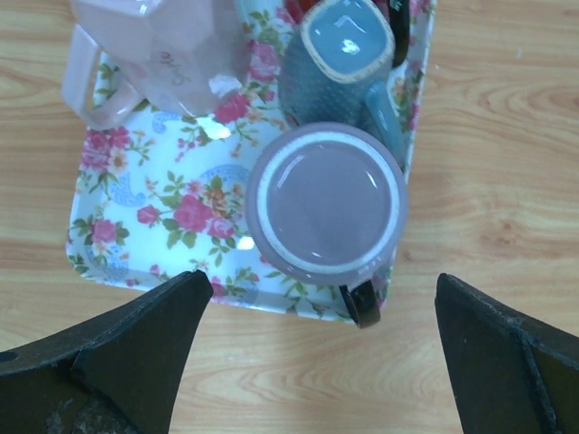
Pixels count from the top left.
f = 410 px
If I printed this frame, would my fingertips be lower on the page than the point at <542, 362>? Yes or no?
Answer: no
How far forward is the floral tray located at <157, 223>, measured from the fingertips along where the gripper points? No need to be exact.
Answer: 0.10 m
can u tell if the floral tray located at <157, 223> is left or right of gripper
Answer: left
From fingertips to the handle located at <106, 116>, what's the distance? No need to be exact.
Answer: 0.20 m
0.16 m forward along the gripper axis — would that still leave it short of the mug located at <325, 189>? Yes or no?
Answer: no
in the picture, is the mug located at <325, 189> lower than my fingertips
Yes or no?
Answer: no
